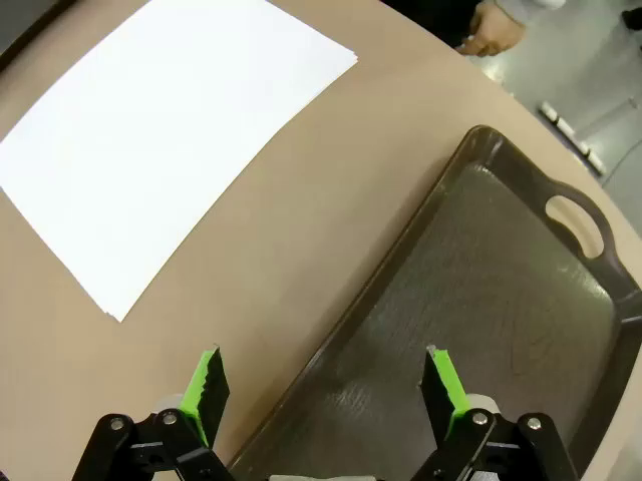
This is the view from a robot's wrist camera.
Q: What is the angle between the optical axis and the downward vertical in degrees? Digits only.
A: 14
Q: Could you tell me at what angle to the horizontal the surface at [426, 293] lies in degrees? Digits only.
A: 0
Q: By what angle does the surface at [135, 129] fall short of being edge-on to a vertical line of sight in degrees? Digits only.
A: 90
